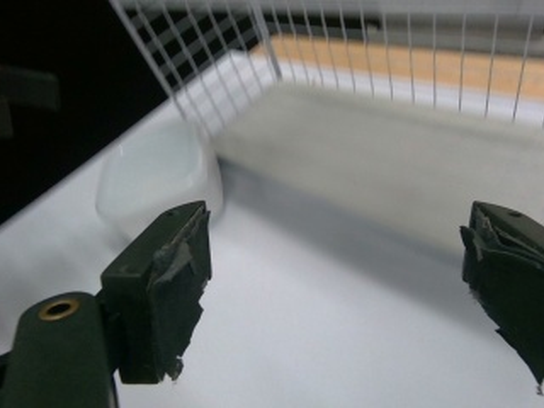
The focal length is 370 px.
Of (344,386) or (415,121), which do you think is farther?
(415,121)

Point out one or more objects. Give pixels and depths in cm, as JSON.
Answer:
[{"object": "white tub", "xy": [158, 174], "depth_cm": 36.5}]

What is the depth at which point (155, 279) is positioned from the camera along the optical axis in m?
0.072

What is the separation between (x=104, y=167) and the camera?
0.408 meters

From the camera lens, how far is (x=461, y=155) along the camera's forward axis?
31.4 centimetres

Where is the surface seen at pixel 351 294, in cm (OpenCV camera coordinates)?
(6.2, 7.1, 28.3)

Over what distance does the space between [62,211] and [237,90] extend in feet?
0.921

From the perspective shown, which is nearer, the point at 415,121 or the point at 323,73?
the point at 415,121

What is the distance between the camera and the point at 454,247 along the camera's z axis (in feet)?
0.862

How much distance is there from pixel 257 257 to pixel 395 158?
15.8 cm

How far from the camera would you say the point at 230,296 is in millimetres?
321

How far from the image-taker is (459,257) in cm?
26.4

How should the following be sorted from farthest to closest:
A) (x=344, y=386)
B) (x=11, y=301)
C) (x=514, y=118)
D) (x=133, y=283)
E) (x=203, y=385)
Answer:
(x=11, y=301) > (x=514, y=118) > (x=203, y=385) > (x=344, y=386) > (x=133, y=283)

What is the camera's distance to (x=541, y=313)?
6.5 centimetres

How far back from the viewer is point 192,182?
1.129 feet

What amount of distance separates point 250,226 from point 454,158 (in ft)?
0.654

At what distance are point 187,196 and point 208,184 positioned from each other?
22 millimetres

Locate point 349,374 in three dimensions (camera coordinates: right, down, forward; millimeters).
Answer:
(53, 116, 247)
